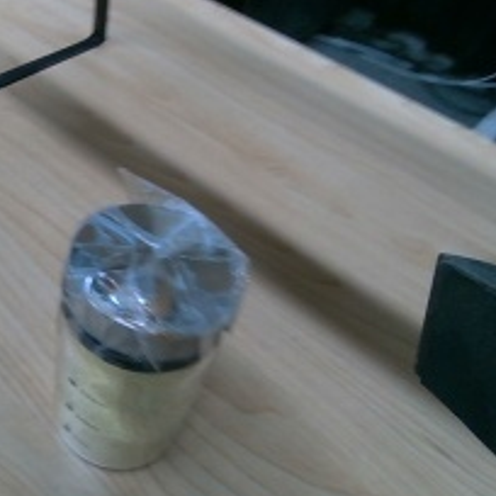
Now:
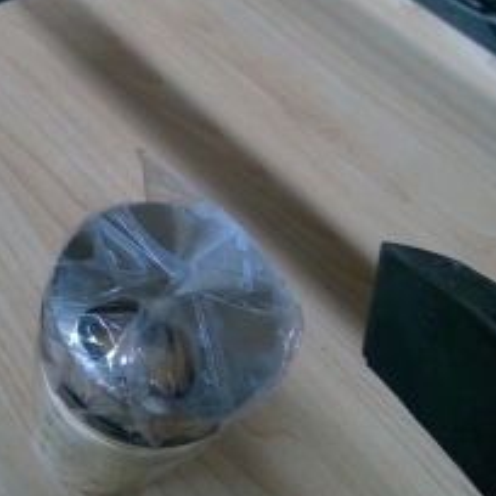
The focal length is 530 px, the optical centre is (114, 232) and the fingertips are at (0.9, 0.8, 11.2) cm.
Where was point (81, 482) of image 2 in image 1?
[101, 453]
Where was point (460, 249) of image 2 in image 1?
[398, 250]
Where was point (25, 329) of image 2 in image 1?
[40, 345]
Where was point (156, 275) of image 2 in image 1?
[142, 247]
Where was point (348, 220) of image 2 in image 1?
[301, 236]
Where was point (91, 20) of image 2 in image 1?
[68, 99]
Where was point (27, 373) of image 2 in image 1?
[46, 378]
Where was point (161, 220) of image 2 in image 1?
[142, 214]
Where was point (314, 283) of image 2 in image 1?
[277, 287]
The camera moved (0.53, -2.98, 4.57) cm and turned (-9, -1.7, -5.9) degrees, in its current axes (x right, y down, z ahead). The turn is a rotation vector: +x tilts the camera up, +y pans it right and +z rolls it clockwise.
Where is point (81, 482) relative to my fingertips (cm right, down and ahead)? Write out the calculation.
In image 1: (101, 453)
Lens distortion: small
Corrected for the turn = (101, 453) rotated by (9, 1.7, 5.9) degrees = (100, 359)
Shift in y = 359 - 482 = -123 px
Pixels from centre = 359 - 232 = 127 px
Depth = (focal length × move down - pixels from centre × move ahead) / shift = (530 × (-2.98) - 127 × 4.57) / (-123) = (-1579.4 - 580.39) / (-123) = -2159.79 / (-123) = 17.6 cm
Right of the camera = (x - centre x) × depth / focal length = (81 - 114) × 17.6 / 530 = -1.1 cm
Down from the camera = (y - centre y) × depth / focal length = (482 - 232) × 17.6 / 530 = 8.3 cm
Offset = (right, down, depth) - fingertips = (-1.1, 8.3, 17.6) - (0.9, 0.8, 11.2) = (-2.0, 7.5, 6.4) cm
Between the fingers? no
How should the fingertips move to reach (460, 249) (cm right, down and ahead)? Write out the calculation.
In image 1: (398, 250)
Lens distortion: small
Corrected for the turn = (398, 250) rotated by (9, 1.7, 5.9) degrees = (420, 197)
Shift in y = 197 - 249 = -52 px
Pixels from centre = 197 - 232 = -35 px
Depth = (focal length × move down - pixels from centre × move ahead) / shift = (530 × (-2.98) - (-35) × 4.57) / (-52) = (-1579.4 - (-159.95)) / (-52) = -1419.45 / (-52) = 27.3 cm
Right of the camera ≈ 18.0 cm
Down from the camera ≈ 0.9 cm
Offset = (right, down, depth) - fingertips = (18.0, 0.9, 27.3) - (0.9, 0.8, 11.2) = (17.1, 0.1, 16.1) cm
Between the fingers? no
